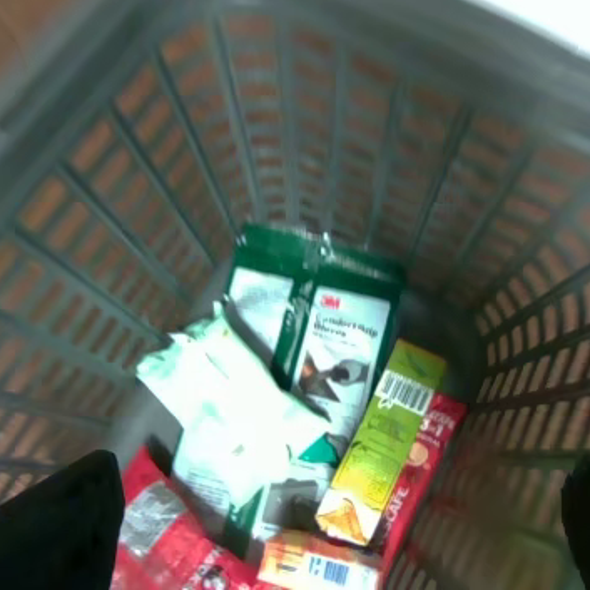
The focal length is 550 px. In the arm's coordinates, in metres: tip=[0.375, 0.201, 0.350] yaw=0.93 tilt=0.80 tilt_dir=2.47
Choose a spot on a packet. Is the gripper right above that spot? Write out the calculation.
Packet: at (353, 507)
Spot straight below the gripper: (322, 484)
Error right in the image: about 0.020 m
Error up in the image: about -0.014 m
Image right, in the arm's axes = (cos(yaw), sin(yaw)) = (cos(0.93), sin(0.93)) = (0.598, 0.802)
Image up, in the arm's axes = (-sin(yaw), cos(yaw)) = (-0.802, 0.598)
Move = error right * image right + error up * image up = 0.020 * (0.598, 0.802) + (-0.014) * (-0.802, 0.598) = (0.023, 0.008) m
Goal = tip + move = (0.375, 0.201) + (0.023, 0.008) = (0.398, 0.209) m
Length of the move = sqrt(0.023^2 + 0.008^2) = 0.024 m
Lined up (within 0.02 m)? 0.024 >= 0.02, so no
